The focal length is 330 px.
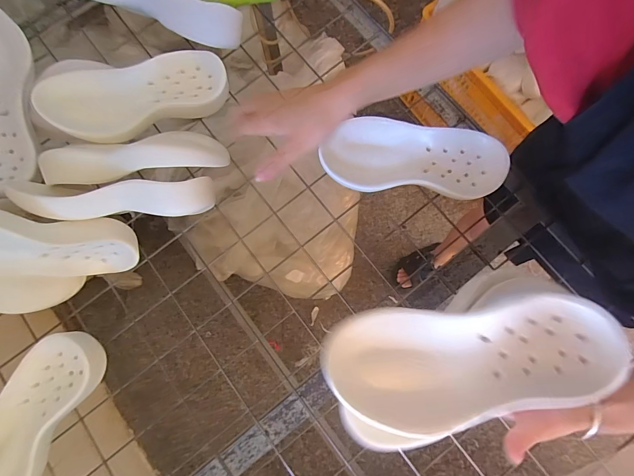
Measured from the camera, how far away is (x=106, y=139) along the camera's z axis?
498 mm

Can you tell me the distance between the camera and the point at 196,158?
0.458 meters

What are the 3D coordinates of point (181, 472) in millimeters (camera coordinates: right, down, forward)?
(-459, 796, 1133)

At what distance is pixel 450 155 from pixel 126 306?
1247 mm

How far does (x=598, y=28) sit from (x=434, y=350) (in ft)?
0.919

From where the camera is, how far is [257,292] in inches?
49.31

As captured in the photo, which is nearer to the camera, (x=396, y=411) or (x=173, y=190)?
(x=396, y=411)

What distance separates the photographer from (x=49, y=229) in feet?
1.396

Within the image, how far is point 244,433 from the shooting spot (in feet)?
1.518

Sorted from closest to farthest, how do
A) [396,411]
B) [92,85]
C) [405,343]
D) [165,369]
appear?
[396,411], [405,343], [92,85], [165,369]

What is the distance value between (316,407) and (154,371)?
3.267ft

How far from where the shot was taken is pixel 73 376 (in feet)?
1.496

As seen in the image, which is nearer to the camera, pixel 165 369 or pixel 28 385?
pixel 28 385

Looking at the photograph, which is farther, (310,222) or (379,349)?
(310,222)

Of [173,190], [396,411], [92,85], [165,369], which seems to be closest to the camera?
[396,411]

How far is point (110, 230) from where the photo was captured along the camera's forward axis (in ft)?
1.532

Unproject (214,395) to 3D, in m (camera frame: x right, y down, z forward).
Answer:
(-0.369, 0.563, 1.197)

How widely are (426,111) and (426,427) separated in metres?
0.443

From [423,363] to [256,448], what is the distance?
27.8cm

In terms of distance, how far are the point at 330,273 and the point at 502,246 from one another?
2.208ft

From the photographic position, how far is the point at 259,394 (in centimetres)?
118.3

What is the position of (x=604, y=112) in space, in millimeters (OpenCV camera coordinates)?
(200, -87, 232)

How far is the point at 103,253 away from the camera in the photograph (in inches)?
19.52
